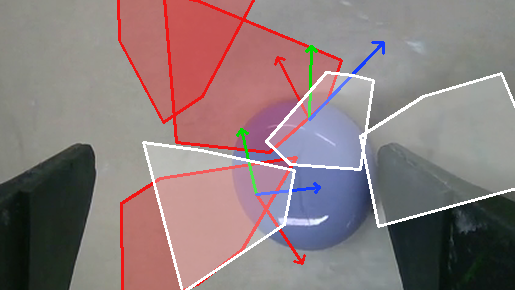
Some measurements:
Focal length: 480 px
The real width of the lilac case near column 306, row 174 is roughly 1.8 inches.
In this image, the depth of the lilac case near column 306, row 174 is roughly 5.8 inches.
